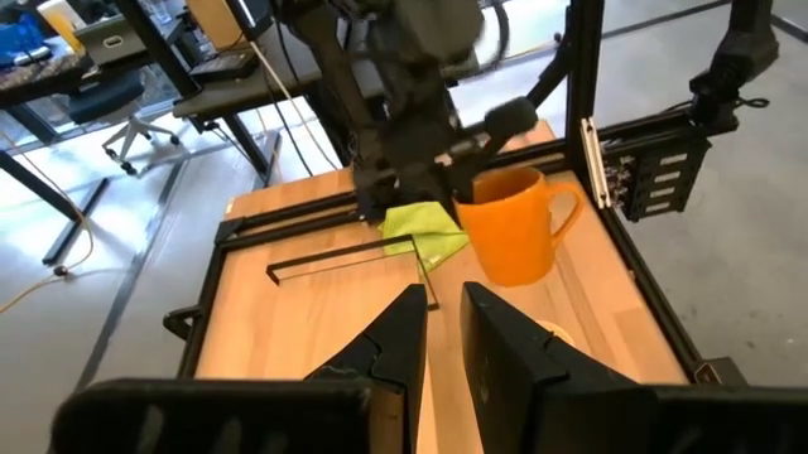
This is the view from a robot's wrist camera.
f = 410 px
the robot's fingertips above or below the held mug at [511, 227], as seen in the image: below
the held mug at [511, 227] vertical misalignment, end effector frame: 0.080 metres down
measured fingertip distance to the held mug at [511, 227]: 0.312 metres
